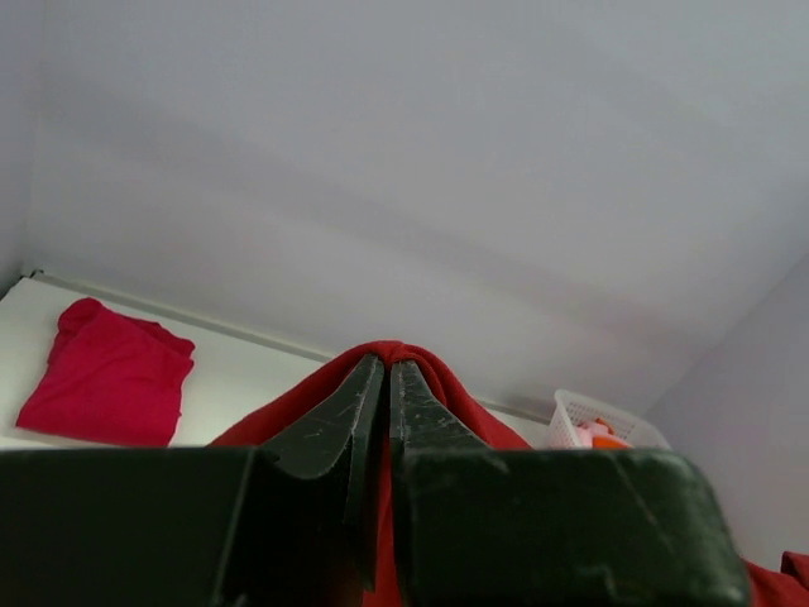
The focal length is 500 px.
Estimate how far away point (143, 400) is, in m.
0.56
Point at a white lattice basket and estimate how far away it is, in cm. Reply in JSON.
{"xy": [574, 407], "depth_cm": 93.4}
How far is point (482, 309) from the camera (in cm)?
86.8
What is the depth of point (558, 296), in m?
0.87
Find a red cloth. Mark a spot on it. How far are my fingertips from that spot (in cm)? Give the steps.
Where the fingertips would meet: at (388, 364), depth ≈ 14.9 cm
Red cloth: at (110, 386), depth ≈ 54.8 cm
Forward = object depth − fingertip depth = 54.8 − 14.9 = 39.9 cm
Right of the fingertips ≈ -32.7 cm
Down from the fingertips ≈ 6.8 cm
Distance = √(forward² + right² + down²) = √(39.9² + (-32.7)² + 6.8²) = 52.0 cm
